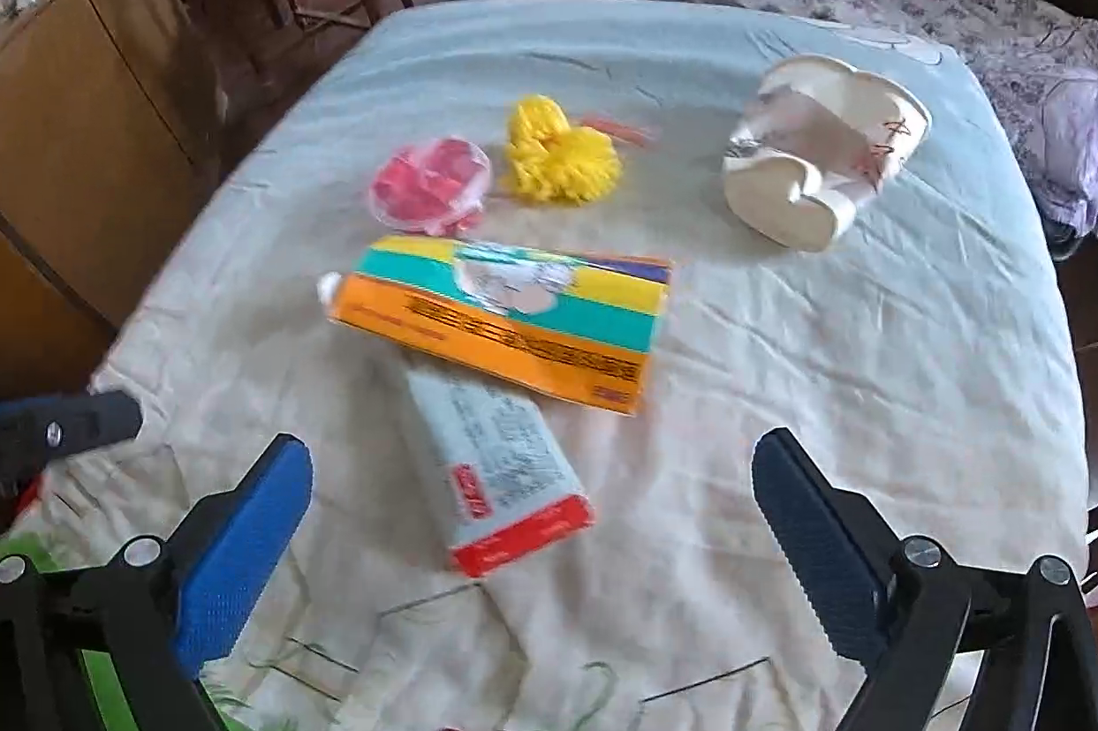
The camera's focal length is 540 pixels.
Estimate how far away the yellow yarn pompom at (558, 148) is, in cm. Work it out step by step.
Actual span ≈ 4.7 cm
Opposite edges: (507, 147), (615, 151)
Span in pixels = √((615 − 507)² + (151 − 147)²) = 108 px
Distance = focal length × actual span ÷ span in pixels = 540 × 4.7 ÷ 108 = 23.5 cm
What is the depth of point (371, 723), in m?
0.129
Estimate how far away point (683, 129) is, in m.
0.263
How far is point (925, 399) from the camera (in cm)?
15.9
